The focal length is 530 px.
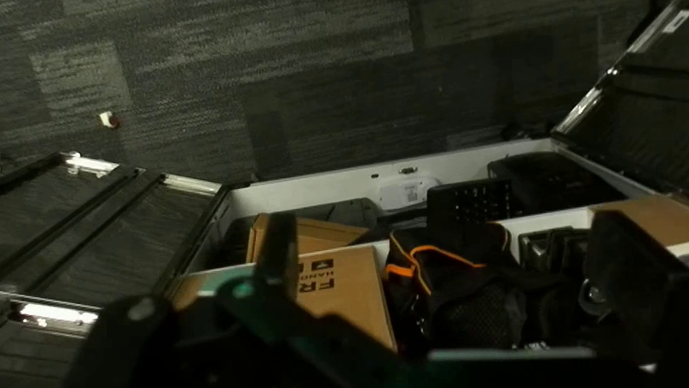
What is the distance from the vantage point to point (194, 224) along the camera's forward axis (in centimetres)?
104.6

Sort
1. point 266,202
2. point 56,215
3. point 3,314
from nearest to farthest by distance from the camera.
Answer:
point 3,314, point 56,215, point 266,202

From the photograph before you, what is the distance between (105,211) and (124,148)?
600 mm

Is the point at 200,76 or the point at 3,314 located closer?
the point at 3,314

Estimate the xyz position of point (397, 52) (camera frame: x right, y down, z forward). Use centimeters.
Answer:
(14.8, -39.3, 148.0)

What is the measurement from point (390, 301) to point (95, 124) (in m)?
1.13

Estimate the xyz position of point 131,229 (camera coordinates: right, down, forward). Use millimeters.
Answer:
(-382, 65, 965)

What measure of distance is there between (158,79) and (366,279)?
99.8 centimetres

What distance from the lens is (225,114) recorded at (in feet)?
5.00

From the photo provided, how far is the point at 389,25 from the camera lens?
57.60 inches

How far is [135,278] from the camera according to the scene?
801mm

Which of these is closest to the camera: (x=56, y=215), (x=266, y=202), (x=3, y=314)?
(x=3, y=314)

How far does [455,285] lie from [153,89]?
1.12 meters

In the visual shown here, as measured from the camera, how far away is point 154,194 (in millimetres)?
1154

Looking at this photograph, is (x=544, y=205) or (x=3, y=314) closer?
(x=3, y=314)

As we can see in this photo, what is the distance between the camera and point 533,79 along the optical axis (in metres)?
1.50

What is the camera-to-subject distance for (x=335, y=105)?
1.51 metres

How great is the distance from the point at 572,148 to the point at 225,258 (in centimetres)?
81.3

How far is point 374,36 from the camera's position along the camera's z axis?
146.9 cm

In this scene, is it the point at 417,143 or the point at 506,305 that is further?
the point at 417,143

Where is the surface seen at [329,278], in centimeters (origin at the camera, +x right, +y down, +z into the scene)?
(-2.3, 13.2, 82.6)

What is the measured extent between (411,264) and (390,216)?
17.73 inches

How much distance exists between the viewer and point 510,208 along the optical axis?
3.591 feet
